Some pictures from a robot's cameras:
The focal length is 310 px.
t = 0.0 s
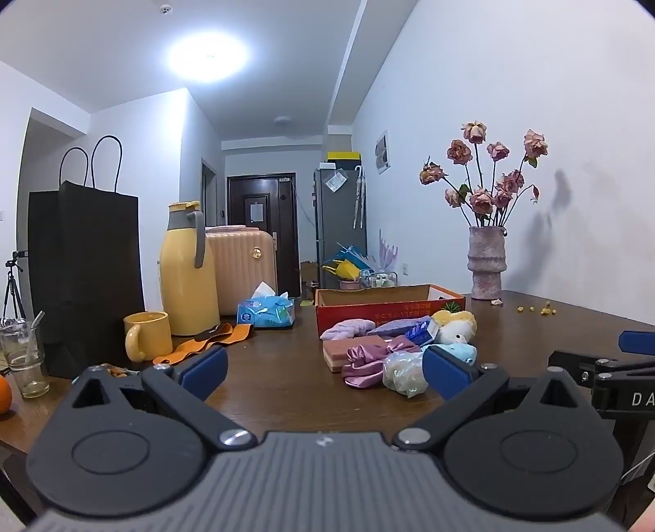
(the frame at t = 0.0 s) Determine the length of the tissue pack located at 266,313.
14.0 cm
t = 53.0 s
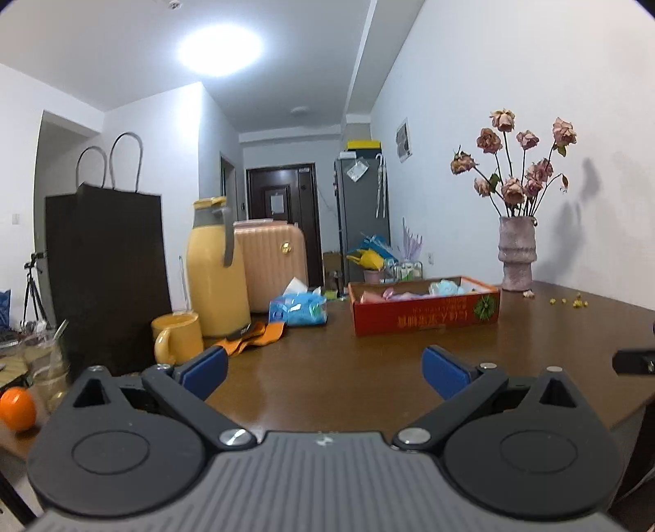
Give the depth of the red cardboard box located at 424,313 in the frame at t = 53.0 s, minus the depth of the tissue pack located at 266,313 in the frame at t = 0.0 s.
-11.6 cm
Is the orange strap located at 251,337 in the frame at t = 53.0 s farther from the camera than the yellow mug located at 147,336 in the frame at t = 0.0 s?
yes
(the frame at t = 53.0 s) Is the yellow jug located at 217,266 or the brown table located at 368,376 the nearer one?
the brown table
